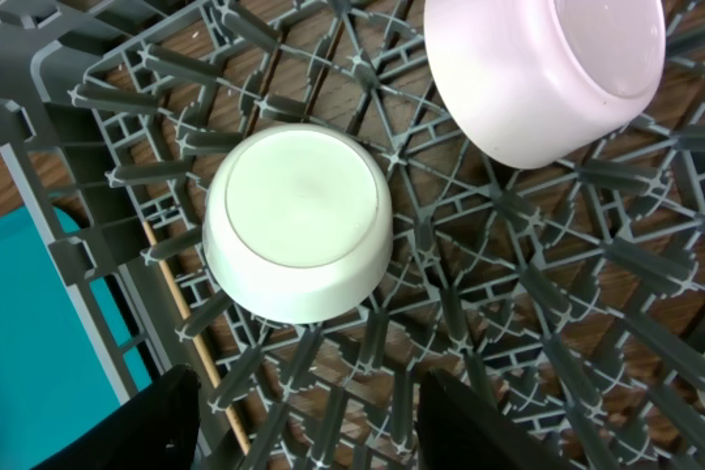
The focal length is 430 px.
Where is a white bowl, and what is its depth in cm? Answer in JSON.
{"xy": [298, 226], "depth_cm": 21.8}
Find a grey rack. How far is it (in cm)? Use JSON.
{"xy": [97, 97], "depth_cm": 26.1}
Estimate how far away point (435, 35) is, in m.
0.187
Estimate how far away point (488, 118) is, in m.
0.186
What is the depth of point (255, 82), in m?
0.292
